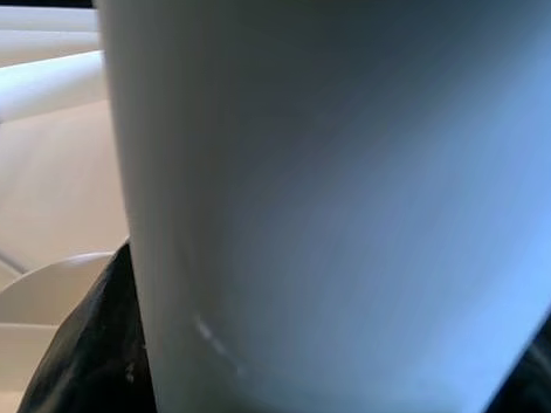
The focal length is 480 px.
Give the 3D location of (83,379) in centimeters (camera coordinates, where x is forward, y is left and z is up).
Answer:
(5.7, 2.3, -2.1)

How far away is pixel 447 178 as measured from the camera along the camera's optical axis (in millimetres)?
51

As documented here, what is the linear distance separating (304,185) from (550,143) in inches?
1.05

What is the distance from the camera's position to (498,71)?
0.05 metres

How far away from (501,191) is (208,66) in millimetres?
34

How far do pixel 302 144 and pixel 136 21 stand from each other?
0.077 ft

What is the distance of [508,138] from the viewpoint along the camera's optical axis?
51mm

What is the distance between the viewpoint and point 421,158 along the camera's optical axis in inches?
1.94

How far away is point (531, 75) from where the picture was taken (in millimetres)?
48

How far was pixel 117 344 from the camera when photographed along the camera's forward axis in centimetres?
5.9

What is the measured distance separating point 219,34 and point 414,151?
0.02 metres

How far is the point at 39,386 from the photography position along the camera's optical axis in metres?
0.06

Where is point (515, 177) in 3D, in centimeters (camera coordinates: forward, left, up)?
(5.3, -2.6, 0.3)

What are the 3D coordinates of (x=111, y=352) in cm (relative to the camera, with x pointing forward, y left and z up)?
(5.9, 2.1, -1.8)

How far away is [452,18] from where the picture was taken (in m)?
0.04

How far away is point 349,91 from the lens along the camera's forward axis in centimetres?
4.6
